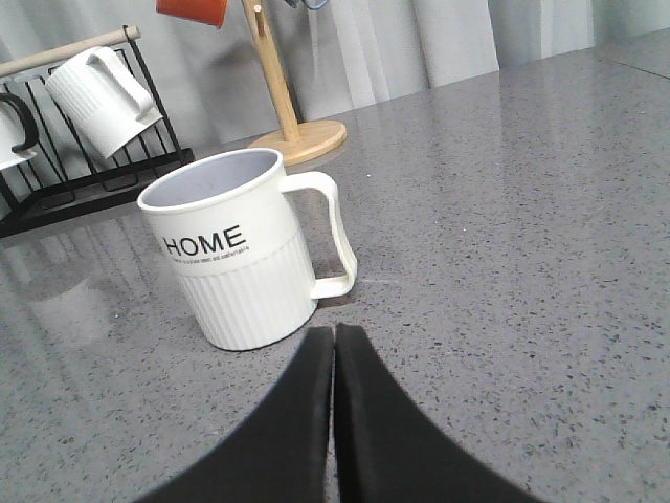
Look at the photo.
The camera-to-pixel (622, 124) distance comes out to 18 inches.
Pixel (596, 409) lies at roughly 8 inches from the camera.
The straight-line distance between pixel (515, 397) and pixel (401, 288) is 4 inches.
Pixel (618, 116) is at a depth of 19 inches.
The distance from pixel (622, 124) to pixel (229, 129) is 21 inches.
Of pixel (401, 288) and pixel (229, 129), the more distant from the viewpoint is pixel (229, 129).
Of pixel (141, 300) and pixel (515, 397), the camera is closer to pixel (515, 397).
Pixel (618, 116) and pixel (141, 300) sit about 17 inches from each other.
